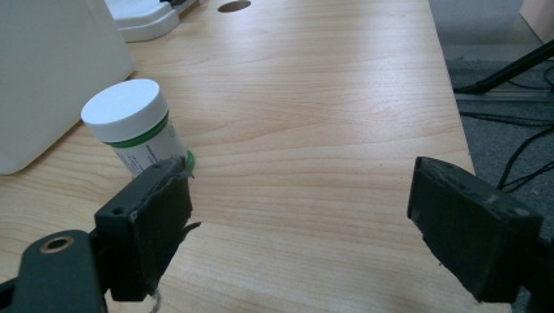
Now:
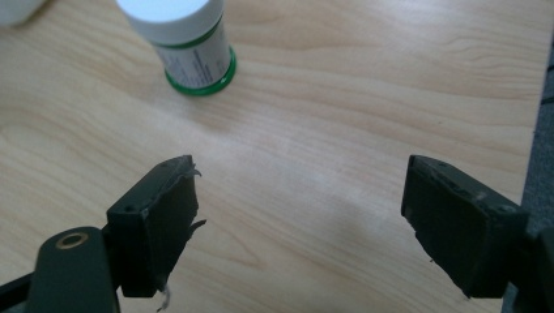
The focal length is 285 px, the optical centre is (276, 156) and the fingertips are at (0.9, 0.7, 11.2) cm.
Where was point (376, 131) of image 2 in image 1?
[324, 184]
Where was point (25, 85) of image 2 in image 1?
[9, 216]
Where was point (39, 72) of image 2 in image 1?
[25, 203]
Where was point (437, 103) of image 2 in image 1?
[373, 151]
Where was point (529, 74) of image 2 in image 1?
[446, 114]
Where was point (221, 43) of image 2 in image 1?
[173, 141]
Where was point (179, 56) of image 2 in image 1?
[135, 153]
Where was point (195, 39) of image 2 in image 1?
[145, 132]
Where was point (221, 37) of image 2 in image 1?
[172, 135]
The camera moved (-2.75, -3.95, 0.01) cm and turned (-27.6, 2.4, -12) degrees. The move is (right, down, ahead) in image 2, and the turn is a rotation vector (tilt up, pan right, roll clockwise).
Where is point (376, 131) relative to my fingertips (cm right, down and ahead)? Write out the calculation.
Match in image 1: (324, 184)
Lens distortion: small
Without the rotation = (324, 184) rotated by (27.6, -2.4, 12) degrees = (322, 51)
Disparity in y = 51 - 131 = -80 px
Pixels from centre = 51 - 156 = -105 px
Depth = (focal length * move down - pixels from centre * move ahead) / disparity = (285 * (-3.95) - (-105) * 0.01) / (-80) = (-1125.75 - (-1.05)) / (-80) = -1124.7 / (-80) = 14.1 cm
Right of the camera = (x - centre x) * depth / focal length = (376 - 276) * 14.1 / 285 = 4.9 cm
Down from the camera = (y - centre y) * depth / focal length = (131 - 156) * 14.1 / 285 = -1.2 cm
From the fingertips = (right, down, depth) - fingertips = (4.9, -1.2, 14.1) - (0.9, 0.7, 11.2) = (4.0, -1.9, 2.9) cm
Between the fingers? no
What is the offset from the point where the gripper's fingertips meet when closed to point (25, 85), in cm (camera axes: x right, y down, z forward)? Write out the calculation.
Match in image 1: (9, 216)
Lens distortion: small
Without the rotation = (9, 216) rotated by (27.6, -2.4, 12) degrees = (-26, 10)
Disparity in y = 10 - 85 = -75 px
Pixels from centre = 10 - 156 = -146 px
Depth = (focal length * move down - pixels from centre * move ahead) / disparity = (285 * (-3.95) - (-146) * 0.01) / (-75) = (-1125.75 - (-1.46)) / (-75) = -1124.29 / (-75) = 15.0 cm
Right of the camera = (x - centre x) * depth / focal length = (25 - 276) * 15.0 / 285 = -13.2 cm
Down from the camera = (y - centre y) * depth / focal length = (85 - 156) * 15.0 / 285 = -3.7 cm
From the fingertips = (right, down, depth) - fingertips = (-13.2, -3.7, 15.0) - (0.9, 0.7, 11.2) = (-14.1, -4.4, 3.8) cm
Between the fingers? no
